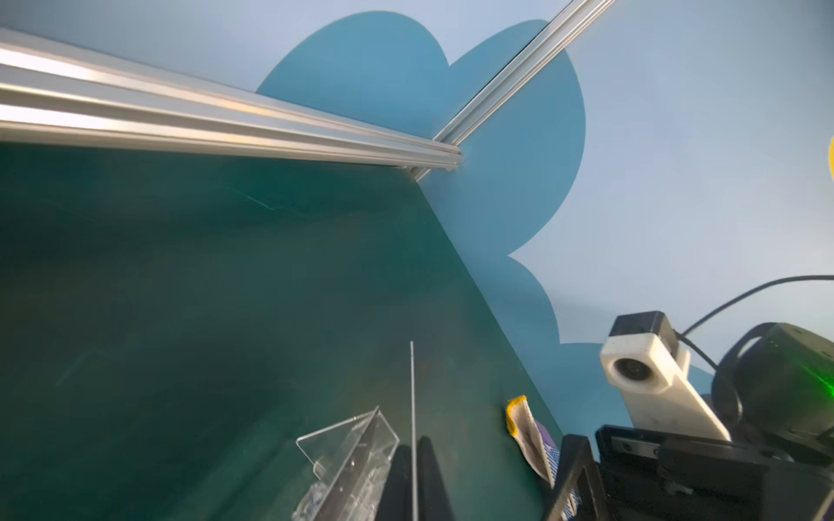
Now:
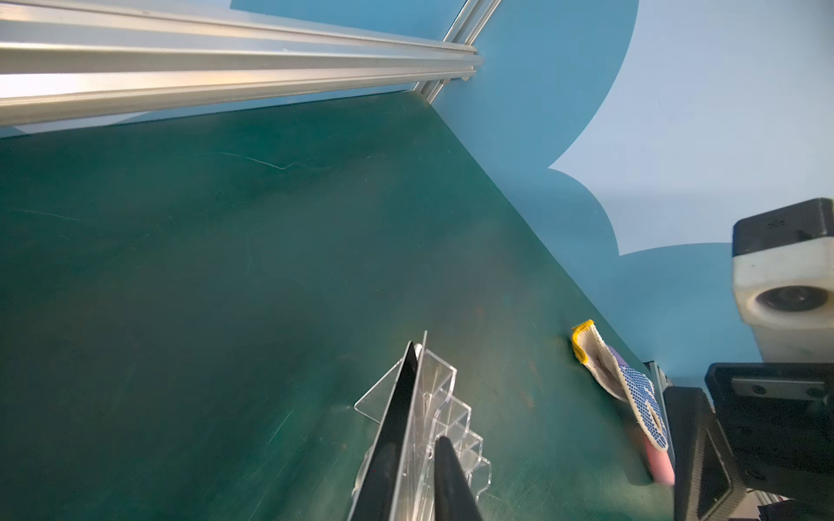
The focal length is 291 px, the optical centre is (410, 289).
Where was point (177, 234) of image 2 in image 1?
[164, 245]
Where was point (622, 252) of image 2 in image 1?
[562, 341]
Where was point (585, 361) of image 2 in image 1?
[515, 434]
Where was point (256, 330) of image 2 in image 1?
[211, 341]
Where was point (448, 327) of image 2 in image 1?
[390, 376]
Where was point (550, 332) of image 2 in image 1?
[487, 401]
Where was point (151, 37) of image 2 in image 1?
[194, 107]
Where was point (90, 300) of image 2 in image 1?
[71, 285]
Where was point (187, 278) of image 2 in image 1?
[162, 284]
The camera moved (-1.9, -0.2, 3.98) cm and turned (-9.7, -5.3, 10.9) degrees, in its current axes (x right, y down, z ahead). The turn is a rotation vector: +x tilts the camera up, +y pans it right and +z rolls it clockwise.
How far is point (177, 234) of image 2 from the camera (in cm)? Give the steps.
Match in image 1: (164, 245)
Lens distortion: small
Corrected for the turn = (164, 245) rotated by (9.7, 5.3, -10.9) degrees = (193, 242)
Disparity in x = 193 - 177 = 16 px
Pixels from centre = 193 - 410 = -217 px
Depth = (focal length * move right - pixels from centre * move ahead) / disparity = (291 * (-1.9) - (-217) * 3.98) / 16 = (-552.9 - (-863.66)) / 16 = 310.76 / 16 = 19.4 cm
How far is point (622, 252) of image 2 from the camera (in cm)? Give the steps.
Match in image 1: (562, 341)
Lens distortion: small
Corrected for the turn = (562, 341) rotated by (9.7, 5.3, -10.9) degrees = (599, 259)
Disparity in x = 599 - 622 = -23 px
Pixels from centre = 599 - 410 = 189 px
Depth = (focal length * move right - pixels from centre * move ahead) / disparity = (291 * (-1.9) - 189 * 3.98) / (-23) = (-552.9 - 752.22) / (-23) = -1305.12 / (-23) = 56.7 cm
